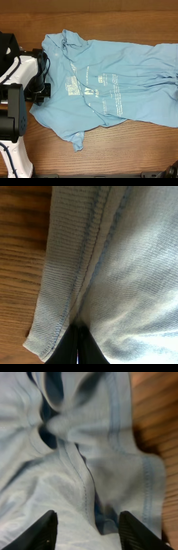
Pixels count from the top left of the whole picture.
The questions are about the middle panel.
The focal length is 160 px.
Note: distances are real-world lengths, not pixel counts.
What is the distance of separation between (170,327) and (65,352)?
6.3 centimetres

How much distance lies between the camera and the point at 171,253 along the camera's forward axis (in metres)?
0.06

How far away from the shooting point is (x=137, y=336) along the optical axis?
0.10m

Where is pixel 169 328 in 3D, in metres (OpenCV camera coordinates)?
(0.045, 0.030, 0.093)

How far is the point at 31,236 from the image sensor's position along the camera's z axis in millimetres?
62

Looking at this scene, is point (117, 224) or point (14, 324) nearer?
point (117, 224)

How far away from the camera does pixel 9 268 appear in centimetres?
7.4

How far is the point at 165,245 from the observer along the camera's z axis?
6.2cm

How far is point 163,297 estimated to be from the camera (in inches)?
3.10

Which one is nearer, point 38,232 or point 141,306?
point 38,232

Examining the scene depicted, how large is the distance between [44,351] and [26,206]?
11.2 centimetres

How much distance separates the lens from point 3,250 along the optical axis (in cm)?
6.7

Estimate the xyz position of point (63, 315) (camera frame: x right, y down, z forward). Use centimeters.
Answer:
(-1.6, 2.4, 9.5)

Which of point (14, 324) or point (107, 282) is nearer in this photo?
point (107, 282)

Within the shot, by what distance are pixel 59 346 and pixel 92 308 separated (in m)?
0.03

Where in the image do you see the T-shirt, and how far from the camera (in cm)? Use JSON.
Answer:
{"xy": [67, 275], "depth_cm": 7.5}

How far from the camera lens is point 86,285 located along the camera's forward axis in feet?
0.26
